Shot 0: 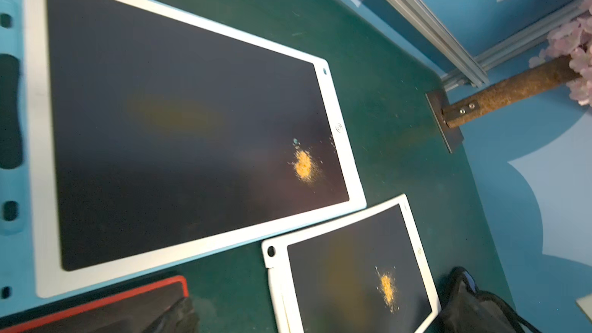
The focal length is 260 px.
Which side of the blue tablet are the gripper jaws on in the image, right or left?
right
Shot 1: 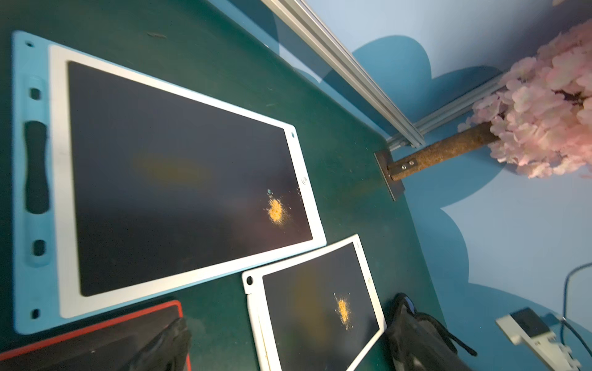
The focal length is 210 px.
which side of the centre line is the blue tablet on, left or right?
left
